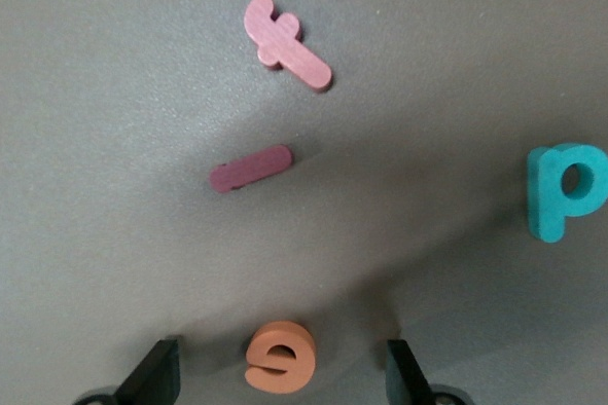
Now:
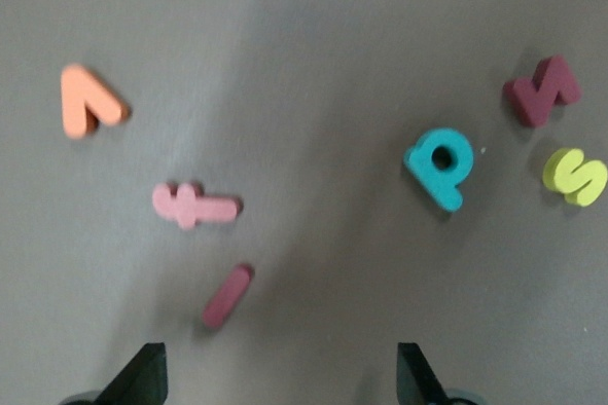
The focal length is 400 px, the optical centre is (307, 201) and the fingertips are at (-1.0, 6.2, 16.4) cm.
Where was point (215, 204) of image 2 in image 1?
[310, 59]
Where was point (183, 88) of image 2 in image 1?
out of view
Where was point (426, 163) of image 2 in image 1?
[554, 173]
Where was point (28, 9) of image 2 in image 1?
out of view
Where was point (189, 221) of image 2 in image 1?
[269, 60]
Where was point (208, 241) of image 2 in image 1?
[271, 97]
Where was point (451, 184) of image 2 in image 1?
[562, 212]
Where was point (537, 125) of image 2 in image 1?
out of view
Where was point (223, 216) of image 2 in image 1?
[308, 80]
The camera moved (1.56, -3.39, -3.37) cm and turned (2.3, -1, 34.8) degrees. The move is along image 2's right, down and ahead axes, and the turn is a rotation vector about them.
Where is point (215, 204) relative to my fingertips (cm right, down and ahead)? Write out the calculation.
Same point in image 1: (310, 59)
Lens distortion: small
With the camera's turn undone = (310, 59) rotated by (-2.3, 1, -34.8) degrees = (241, 97)
Disparity in y = 97 - 204 = -107 px
Pixels from centre = 97 - 201 = -104 px
Depth = (focal length × move down - pixels from centre × move ahead) / disparity = (400 × (-3.39) - (-104) × (-3.37)) / (-107) = (-1356 - 350.48) / (-107) = -1706.48 / (-107) = 15.9 cm
Right of the camera = (x - centre x) × depth / focal length = (215 - 307) × 15.9 / 400 = -3.7 cm
Down from the camera = (y - centre y) × depth / focal length = (204 - 201) × 15.9 / 400 = 0.1 cm
Offset = (right, down, depth) - fingertips = (-3.7, 0.1, 15.9) - (-1.0, 6.2, 16.4) = (-2.7, -6.1, -0.5) cm
Would closing now pinch that exact spot? no
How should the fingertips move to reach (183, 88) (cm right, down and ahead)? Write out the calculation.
Same point in image 1: out of view, so can't triangulate
Estimated depth ≈ 15.8 cm
Right of the camera = (x - centre x) × depth / focal length = (183 - 307) × 15.8 / 400 = -4.9 cm
Down from the camera = (y - centre y) × depth / focal length = (88 - 201) × 15.8 / 400 = -4.5 cm
Offset = (right, down, depth) - fingertips = (-4.9, -4.5, 15.8) - (-1.0, 6.2, 16.4) = (-3.9, -10.7, -0.6) cm
Would closing now pinch that exact spot? no
